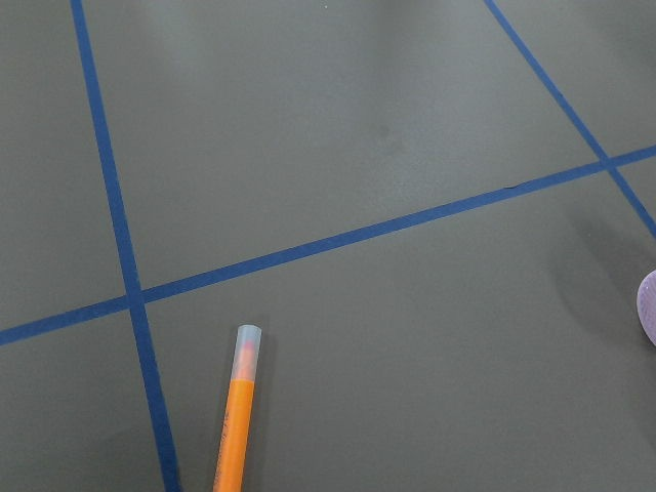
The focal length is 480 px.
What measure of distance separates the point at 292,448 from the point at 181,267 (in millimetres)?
145

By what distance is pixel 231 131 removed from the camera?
396 mm

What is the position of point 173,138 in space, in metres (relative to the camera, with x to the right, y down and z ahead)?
(-0.126, -0.089, 0.387)

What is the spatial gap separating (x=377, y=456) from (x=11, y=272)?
0.276m

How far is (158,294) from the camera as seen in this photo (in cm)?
33.0

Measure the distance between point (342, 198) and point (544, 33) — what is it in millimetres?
295

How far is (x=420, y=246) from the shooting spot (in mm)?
364

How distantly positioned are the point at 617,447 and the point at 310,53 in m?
0.396

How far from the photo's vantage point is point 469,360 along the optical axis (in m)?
0.328

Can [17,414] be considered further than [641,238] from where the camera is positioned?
No

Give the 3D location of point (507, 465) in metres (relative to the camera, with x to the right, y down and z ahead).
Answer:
(0.114, 0.138, 0.301)

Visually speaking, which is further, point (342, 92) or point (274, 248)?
point (342, 92)

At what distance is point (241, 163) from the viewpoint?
38.3 cm

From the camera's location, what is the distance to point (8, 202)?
350 millimetres

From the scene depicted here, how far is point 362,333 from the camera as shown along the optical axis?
0.330 meters

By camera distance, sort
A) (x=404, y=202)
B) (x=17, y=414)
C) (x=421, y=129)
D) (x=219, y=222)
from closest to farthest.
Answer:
(x=17, y=414) → (x=219, y=222) → (x=404, y=202) → (x=421, y=129)

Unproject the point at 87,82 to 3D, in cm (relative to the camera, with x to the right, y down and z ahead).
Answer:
(-20.5, -14.1, 40.4)

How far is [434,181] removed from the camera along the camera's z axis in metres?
0.392

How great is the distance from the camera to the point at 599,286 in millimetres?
362

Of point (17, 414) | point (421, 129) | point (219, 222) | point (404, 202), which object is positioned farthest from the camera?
point (421, 129)

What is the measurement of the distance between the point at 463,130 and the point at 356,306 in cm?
19.4

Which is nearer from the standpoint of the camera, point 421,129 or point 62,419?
point 62,419

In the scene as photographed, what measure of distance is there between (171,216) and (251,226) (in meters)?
0.060
